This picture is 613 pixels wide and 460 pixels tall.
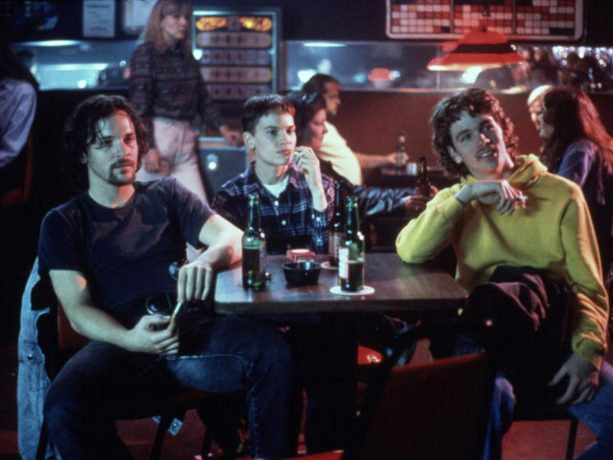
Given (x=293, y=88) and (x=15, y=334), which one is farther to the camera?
(x=293, y=88)

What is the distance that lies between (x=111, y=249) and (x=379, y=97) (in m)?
4.59

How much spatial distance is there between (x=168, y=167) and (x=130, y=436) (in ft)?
9.27

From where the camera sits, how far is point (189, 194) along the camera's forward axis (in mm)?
2368

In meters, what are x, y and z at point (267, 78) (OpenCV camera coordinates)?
(-0.34, -1.31, 5.64)

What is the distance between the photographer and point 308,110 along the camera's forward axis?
421 cm

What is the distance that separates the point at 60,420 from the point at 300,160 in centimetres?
134

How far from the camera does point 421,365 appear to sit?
3.93 feet

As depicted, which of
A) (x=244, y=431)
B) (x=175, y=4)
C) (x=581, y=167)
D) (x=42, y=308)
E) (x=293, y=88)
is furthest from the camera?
(x=293, y=88)

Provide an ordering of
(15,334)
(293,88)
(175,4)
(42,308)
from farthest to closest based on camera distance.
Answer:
(293,88) > (175,4) > (15,334) > (42,308)

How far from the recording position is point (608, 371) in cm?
184

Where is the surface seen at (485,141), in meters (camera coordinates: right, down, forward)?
(0.59, -0.29, 2.17)

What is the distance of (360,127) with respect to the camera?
639cm

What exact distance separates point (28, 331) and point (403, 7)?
192 inches

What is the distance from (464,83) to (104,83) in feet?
11.1

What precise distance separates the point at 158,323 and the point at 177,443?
3.33 ft

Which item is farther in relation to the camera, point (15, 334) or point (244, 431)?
point (15, 334)

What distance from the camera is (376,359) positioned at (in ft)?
7.55

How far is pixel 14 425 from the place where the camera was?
2.85 metres

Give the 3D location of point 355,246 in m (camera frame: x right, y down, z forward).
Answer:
(0.14, 0.05, 1.88)

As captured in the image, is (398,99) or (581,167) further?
(398,99)

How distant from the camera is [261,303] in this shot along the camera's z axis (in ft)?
5.54

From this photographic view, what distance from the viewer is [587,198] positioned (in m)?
3.21
